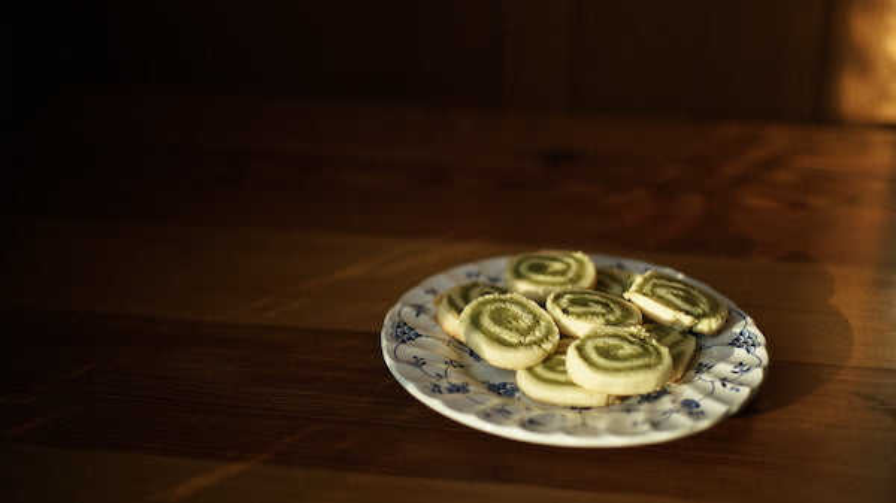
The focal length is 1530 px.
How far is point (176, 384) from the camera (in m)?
0.855
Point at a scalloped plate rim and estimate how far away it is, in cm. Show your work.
Position in the image: (614, 409)
Endpoints: (384, 358), (760, 385)
Size in pixels = sqrt((760 - 384)**2 + (385 - 358)**2) = 377 px
Actual size ~ 19.1 cm
Distance = focal length * actual size / size in pixels = 1530 * 19.1 / 377 = 77.5 cm
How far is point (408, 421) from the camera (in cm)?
81.8
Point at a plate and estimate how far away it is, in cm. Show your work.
Position in the image: (566, 426)
Endpoints: (384, 357), (754, 393)
Size in pixels = sqrt((754 - 384)**2 + (393 - 357)**2) = 372 px
Actual size ~ 19.9 cm
Distance = focal length * actual size / size in pixels = 1530 * 19.9 / 372 = 81.8 cm
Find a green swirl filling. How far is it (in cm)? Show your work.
Position in the image: (620, 352)
Endpoints: (578, 350), (662, 355)
Size in pixels = sqrt((662 - 578)**2 + (355 - 350)**2) = 84 px
Actual size ~ 4.4 cm
Distance = focal length * actual size / size in pixels = 1530 * 4.4 / 84 = 80.1 cm
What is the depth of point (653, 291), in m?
0.879
